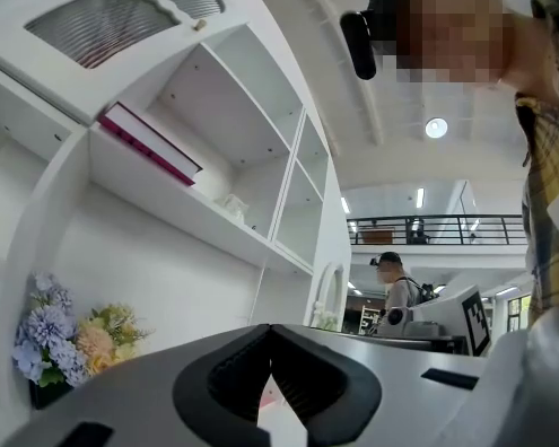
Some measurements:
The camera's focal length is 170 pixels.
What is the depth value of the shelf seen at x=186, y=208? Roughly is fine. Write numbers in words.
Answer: three hundred eight millimetres
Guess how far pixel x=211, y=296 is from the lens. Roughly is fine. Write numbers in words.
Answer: five hundred nineteen millimetres
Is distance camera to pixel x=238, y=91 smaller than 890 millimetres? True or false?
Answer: true
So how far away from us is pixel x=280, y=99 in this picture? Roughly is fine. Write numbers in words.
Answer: six hundred forty-three millimetres
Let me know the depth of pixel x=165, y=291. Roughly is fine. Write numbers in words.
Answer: three hundred ninety-two millimetres
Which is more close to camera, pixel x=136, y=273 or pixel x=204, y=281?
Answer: pixel x=136, y=273
